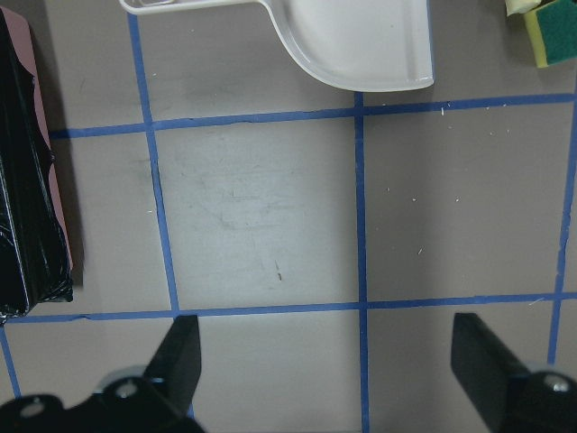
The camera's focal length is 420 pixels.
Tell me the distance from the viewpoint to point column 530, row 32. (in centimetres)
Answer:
43.3
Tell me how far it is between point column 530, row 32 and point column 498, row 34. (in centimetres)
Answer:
3.1
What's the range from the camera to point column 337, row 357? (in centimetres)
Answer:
55.0
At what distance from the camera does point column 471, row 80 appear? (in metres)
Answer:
0.458
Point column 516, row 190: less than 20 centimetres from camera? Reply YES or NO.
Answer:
NO
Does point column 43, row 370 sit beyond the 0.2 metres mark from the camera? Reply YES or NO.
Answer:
YES
